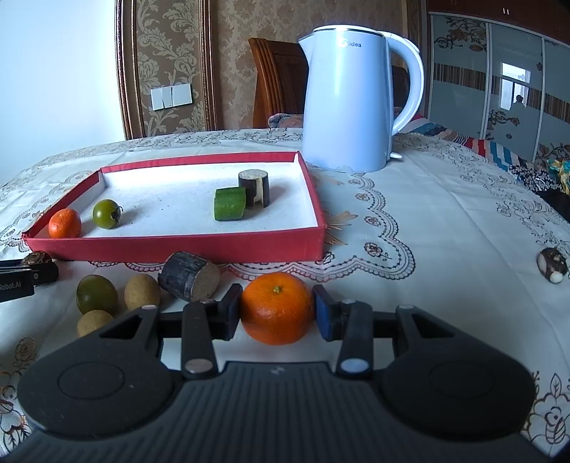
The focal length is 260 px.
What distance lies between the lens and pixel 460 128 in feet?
8.762

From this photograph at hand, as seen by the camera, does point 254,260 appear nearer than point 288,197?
Yes

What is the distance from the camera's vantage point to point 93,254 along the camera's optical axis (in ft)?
0.701

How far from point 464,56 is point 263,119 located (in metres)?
3.077

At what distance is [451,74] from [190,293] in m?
3.831

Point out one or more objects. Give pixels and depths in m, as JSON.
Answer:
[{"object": "cloth", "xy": [445, 220], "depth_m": 0.273}, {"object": "kettle", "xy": [346, 103], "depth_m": 0.363}, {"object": "round orange mandarin", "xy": [277, 308], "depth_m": 0.118}, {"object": "tray", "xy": [178, 245], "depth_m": 0.205}]

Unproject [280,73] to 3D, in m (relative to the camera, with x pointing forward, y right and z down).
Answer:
(1.184, 0.021, -0.759)

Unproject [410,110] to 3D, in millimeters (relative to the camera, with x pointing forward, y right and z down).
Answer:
(379, 229, -194)

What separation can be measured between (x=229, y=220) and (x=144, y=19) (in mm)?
1036

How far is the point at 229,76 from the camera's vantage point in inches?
44.59

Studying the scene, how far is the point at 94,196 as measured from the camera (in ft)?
1.115

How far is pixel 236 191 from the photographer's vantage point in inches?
10.30

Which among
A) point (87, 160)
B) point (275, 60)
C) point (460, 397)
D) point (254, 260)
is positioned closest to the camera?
point (460, 397)

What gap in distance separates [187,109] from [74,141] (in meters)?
0.515

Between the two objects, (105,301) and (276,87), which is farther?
(276,87)

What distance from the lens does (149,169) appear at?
0.365 meters

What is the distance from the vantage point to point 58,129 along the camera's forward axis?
765 mm

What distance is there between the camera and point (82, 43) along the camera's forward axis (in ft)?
2.110
